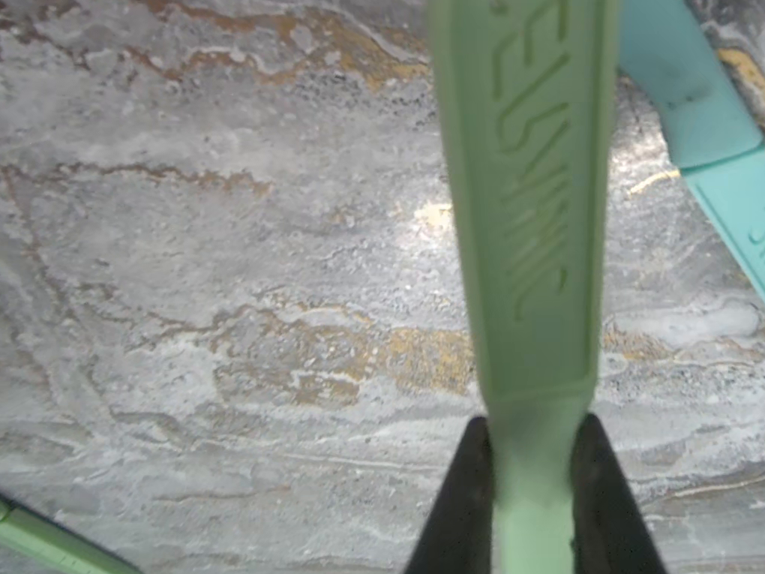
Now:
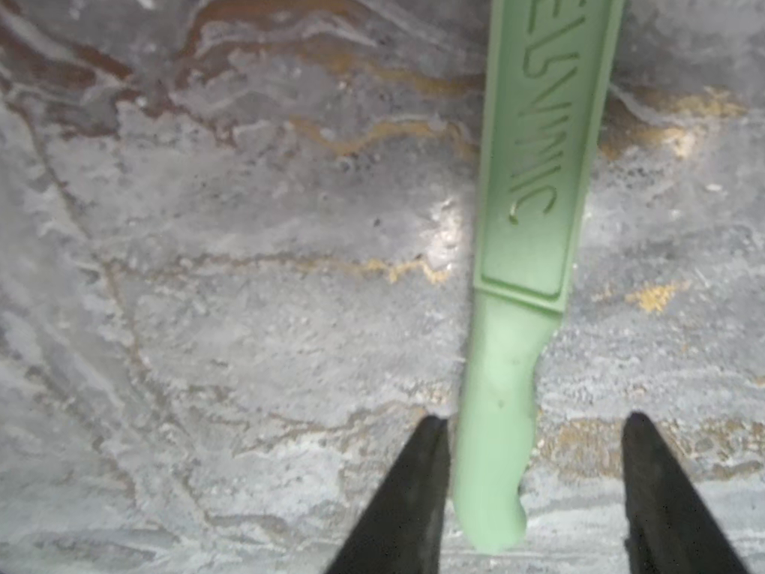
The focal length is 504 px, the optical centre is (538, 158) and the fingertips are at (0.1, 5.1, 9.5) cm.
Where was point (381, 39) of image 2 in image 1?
out of view
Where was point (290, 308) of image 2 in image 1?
[151, 214]
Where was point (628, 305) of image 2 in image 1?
[418, 221]
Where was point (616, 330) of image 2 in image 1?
[415, 244]
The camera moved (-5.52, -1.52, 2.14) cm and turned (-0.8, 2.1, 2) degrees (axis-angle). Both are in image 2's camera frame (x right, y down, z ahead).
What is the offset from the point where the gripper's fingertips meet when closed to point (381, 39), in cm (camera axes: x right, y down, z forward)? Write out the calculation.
In image 1: out of view, so can't triangulate
Depth ~ 8.3 cm
Right of the camera ~ -2.6 cm
Down from the camera ~ -1.8 cm
From the fingertips = (right, down, depth) - fingertips = (-2.6, -1.8, 8.3) - (0.1, 5.1, 9.5) = (-2.7, -6.9, -1.2) cm
Would closing now pinch that exact spot? no
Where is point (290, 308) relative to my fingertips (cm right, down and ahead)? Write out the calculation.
In image 1: (151, 214)
Lens distortion: small
With the camera's turn undone = (151, 214) rotated by (0.8, -2.1, -2) degrees = (124, 223)
Parallax in x = 124 - 290 = -166 px
Pixels from centre = 124 - 538 = -414 px
Depth = (focal length * move right - pixels from centre * move ahead) / parallax = (504 * (-5.52) - (-414) * 2.14) / (-166) = (-2782.08 - (-885.96)) / (-166) = -1896.12 / (-166) = 11.4 cm
Right of the camera ~ -5.6 cm
Down from the camera ~ 3.2 cm
From the fingertips = (right, down, depth) - fingertips = (-5.6, 3.2, 11.4) - (0.1, 5.1, 9.5) = (-5.7, -1.9, 1.9) cm
Would closing now pinch that exact spot? no
